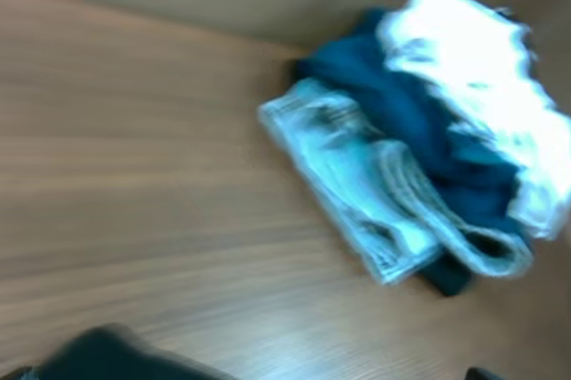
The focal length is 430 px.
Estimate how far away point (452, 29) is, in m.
0.379
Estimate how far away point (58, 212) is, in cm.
25.6
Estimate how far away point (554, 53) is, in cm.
67.0
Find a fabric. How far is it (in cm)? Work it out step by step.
Position in the image: (470, 172)
Opposite edges: (338, 39), (500, 230)
Size in the image = sqrt((500 - 338)^2 + (230 - 39)^2) = 250 px
True size ≈ 22.1 cm
Distance from the camera = focal length * true size / size in the image = 430 * 22.1 / 250 = 38.0 cm
